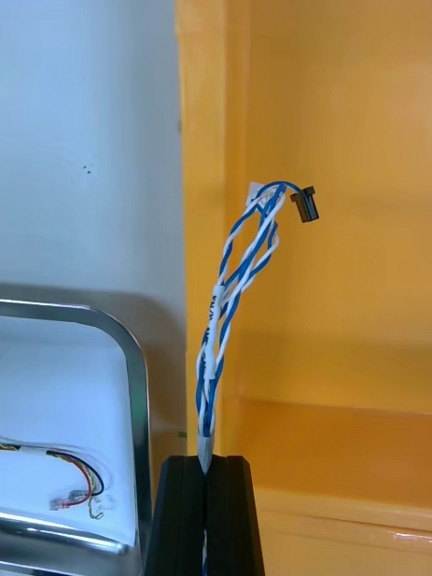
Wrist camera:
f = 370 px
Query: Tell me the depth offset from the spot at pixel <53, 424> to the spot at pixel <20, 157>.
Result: -69 millimetres.
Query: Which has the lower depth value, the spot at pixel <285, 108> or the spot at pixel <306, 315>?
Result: The spot at pixel <285, 108>.
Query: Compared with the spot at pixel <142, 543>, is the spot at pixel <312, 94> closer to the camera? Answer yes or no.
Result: Yes.
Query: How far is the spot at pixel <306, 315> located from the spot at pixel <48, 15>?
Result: 210 millimetres.
